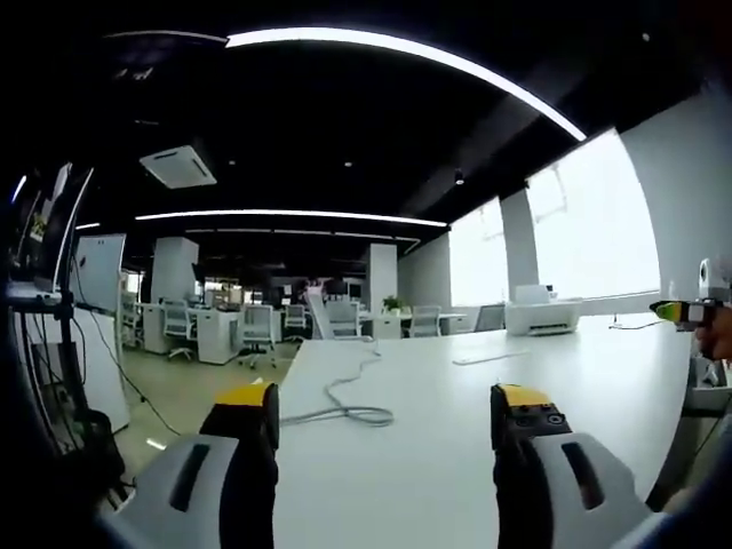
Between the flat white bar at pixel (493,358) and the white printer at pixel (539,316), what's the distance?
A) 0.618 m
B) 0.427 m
A) 0.618 m
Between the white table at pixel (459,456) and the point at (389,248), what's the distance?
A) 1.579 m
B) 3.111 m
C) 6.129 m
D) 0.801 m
C) 6.129 m
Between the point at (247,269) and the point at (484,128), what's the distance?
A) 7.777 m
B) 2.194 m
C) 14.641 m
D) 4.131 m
D) 4.131 m
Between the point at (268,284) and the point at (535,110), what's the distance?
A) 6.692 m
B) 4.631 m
B) 4.631 m
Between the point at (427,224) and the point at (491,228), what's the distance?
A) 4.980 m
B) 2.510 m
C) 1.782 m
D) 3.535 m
C) 1.782 m
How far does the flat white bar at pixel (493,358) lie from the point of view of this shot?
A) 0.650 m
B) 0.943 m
A) 0.650 m
